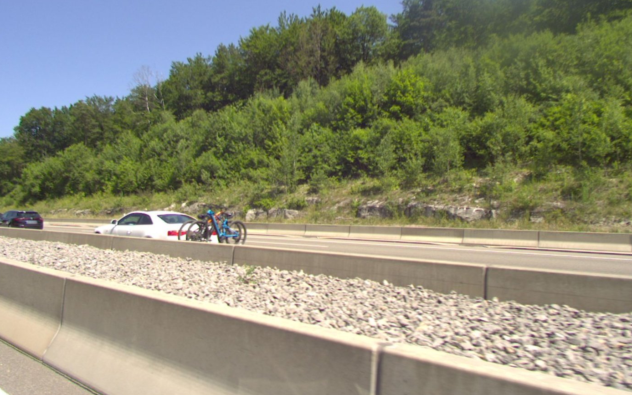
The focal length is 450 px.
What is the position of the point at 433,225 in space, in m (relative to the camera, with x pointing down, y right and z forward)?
(1.76, 7.59, 30.09)

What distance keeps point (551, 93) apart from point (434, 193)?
11.8 meters

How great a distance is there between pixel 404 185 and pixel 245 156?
20.2 meters

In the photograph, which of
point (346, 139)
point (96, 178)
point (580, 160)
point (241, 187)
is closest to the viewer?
point (580, 160)

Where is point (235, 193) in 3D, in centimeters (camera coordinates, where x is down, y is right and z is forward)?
(-35, -811, 4493)

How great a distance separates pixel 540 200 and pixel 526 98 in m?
11.7

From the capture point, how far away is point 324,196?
3745cm

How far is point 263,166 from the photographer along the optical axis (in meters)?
47.6

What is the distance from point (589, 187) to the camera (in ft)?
85.7

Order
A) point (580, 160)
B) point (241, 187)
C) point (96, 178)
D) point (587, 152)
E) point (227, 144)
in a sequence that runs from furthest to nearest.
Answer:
point (96, 178) > point (227, 144) > point (241, 187) > point (580, 160) > point (587, 152)

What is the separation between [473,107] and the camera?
3842 centimetres

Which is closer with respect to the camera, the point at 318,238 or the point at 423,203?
the point at 318,238

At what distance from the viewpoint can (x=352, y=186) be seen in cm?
3889

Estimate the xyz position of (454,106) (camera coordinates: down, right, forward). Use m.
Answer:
(-7.48, 11.62, 39.28)

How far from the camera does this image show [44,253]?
8.08 m

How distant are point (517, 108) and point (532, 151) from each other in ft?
10.1

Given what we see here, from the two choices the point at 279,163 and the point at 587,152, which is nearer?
the point at 587,152

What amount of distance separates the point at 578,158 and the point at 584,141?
1.20 meters

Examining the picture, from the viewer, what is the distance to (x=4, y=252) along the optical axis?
848cm

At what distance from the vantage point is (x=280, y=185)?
44.8 m

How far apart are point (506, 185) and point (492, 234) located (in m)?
7.57

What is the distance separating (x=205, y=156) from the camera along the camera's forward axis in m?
50.1

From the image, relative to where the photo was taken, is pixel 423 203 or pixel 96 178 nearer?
pixel 423 203
